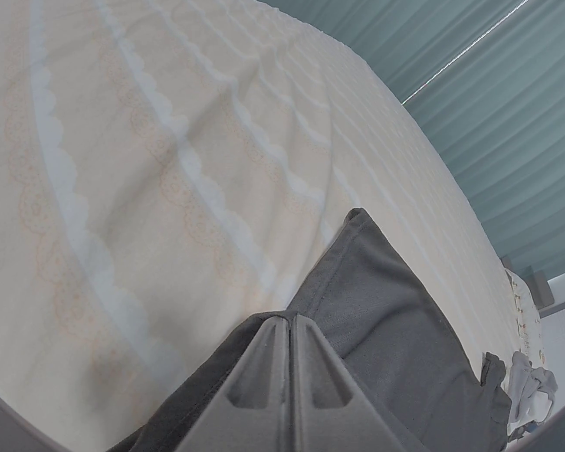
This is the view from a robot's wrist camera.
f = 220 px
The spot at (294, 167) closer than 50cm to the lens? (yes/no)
yes

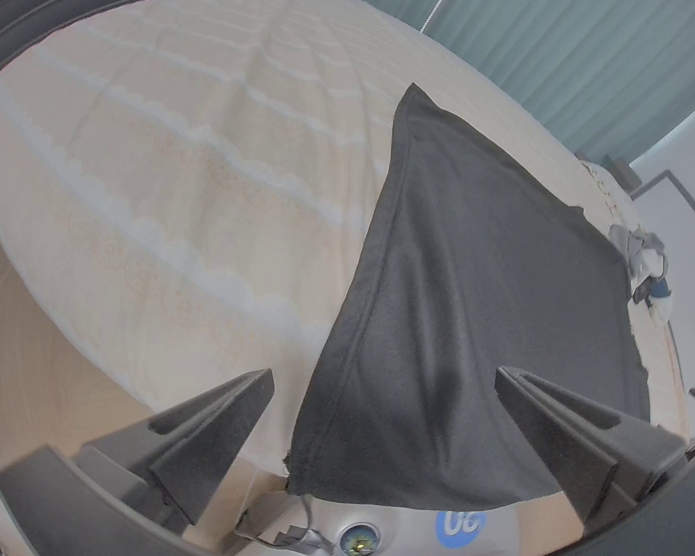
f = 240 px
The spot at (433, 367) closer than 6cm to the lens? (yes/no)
no

